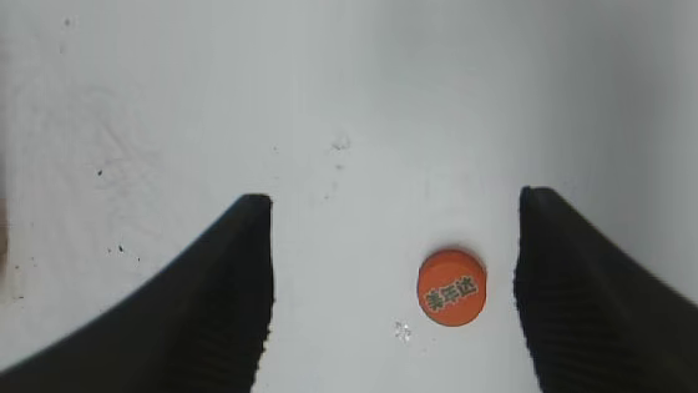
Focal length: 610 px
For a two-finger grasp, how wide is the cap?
The cap is approximately 29 mm in width.
